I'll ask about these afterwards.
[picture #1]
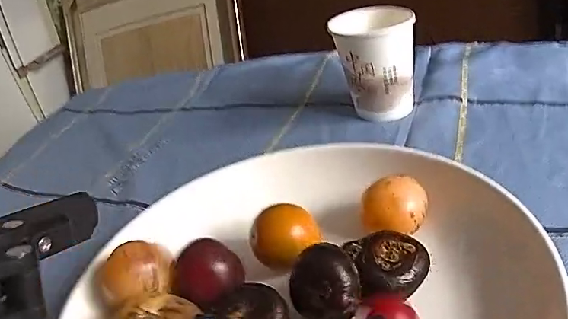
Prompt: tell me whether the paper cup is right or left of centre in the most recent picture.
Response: Right.

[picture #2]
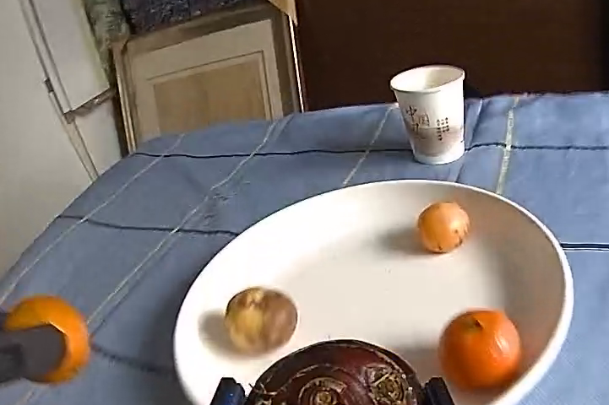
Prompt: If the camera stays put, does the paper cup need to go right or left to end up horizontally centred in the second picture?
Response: Left.

